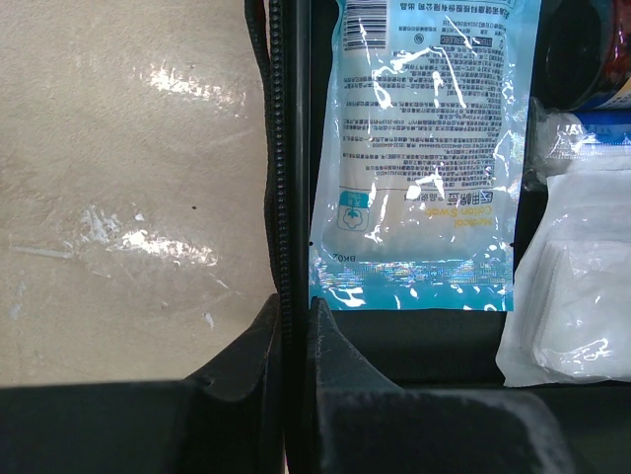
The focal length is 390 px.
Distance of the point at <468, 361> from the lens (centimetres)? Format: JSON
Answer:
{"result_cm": 19.7}
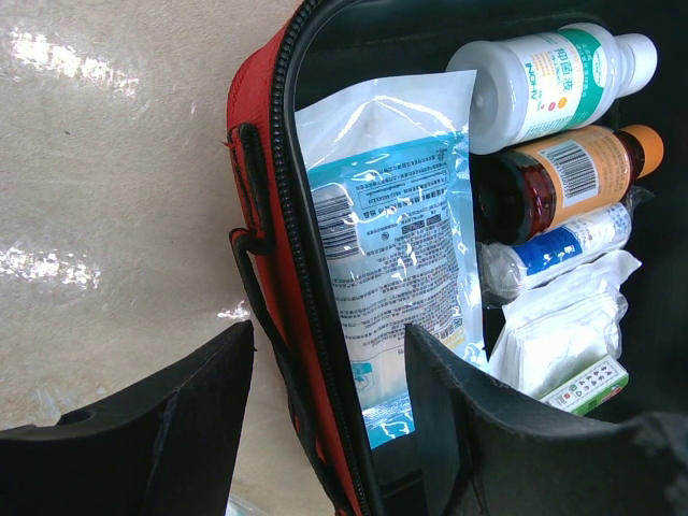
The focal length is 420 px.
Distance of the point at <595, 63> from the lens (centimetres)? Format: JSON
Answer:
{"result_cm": 17.3}
